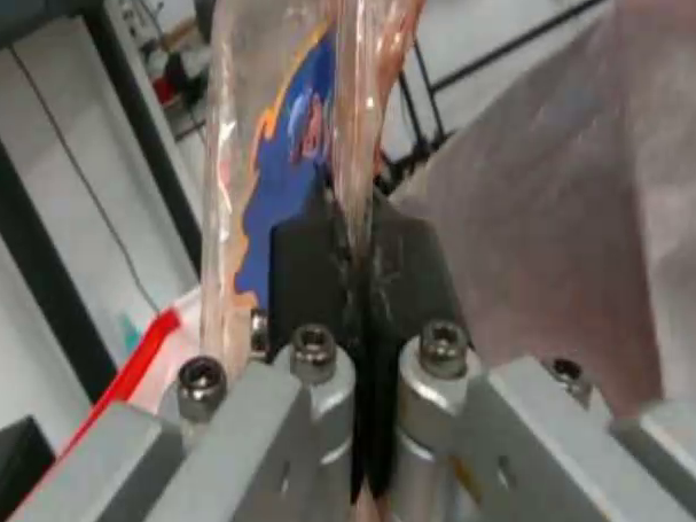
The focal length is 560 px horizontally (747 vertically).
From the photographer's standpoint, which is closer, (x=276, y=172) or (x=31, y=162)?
(x=276, y=172)

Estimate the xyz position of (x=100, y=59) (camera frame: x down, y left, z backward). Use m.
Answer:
(-0.345, 0.565, -1.200)

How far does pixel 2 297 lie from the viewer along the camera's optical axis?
80.8 cm

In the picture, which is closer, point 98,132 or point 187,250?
point 98,132

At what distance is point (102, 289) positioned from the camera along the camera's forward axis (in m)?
1.037

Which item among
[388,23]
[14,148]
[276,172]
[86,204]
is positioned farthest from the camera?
[86,204]

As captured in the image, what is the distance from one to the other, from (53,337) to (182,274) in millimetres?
486

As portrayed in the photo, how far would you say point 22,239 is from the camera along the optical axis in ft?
2.489

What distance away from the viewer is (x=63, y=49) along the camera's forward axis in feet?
3.532

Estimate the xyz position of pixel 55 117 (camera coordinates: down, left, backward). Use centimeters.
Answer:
(-20.5, 56.1, -100.7)

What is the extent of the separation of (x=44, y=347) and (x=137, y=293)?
0.287 metres

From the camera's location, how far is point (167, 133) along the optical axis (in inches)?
53.83

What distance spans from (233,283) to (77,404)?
2.918 feet

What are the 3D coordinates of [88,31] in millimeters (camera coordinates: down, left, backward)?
(-381, 575, -1162)

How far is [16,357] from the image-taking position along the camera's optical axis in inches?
32.07

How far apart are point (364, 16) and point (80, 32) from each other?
1.224m

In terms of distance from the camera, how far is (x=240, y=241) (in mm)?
164

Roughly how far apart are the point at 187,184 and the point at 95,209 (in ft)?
1.192

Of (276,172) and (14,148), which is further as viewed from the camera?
(14,148)

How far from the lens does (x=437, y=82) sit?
110.72 inches

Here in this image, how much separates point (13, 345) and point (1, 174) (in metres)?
0.206

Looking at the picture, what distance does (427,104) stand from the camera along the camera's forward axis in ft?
9.322

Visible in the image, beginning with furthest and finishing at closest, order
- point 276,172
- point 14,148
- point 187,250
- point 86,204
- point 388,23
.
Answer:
point 187,250, point 86,204, point 14,148, point 276,172, point 388,23
